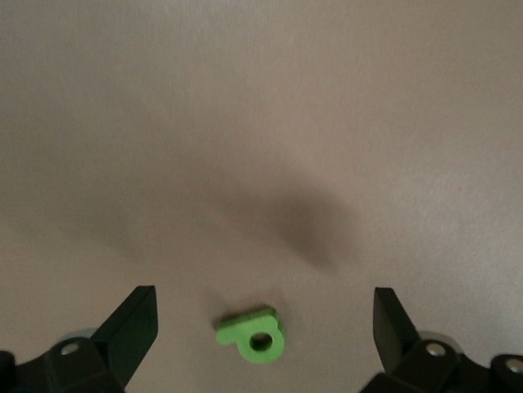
the small green toy letter left/right from fingers = 5 millimetres left
